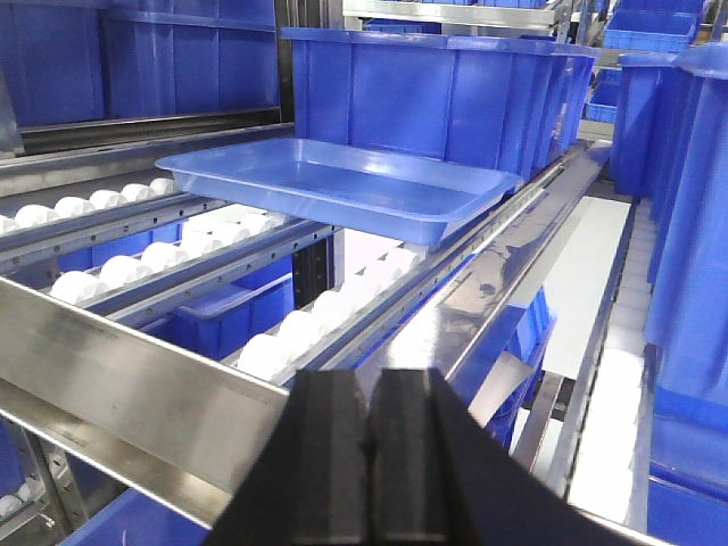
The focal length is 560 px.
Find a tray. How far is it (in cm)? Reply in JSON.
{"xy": [330, 182], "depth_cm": 68.4}
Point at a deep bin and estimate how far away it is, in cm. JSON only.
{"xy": [425, 91], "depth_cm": 68.2}
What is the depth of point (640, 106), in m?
0.665
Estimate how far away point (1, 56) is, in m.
0.711
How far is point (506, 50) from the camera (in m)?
0.615
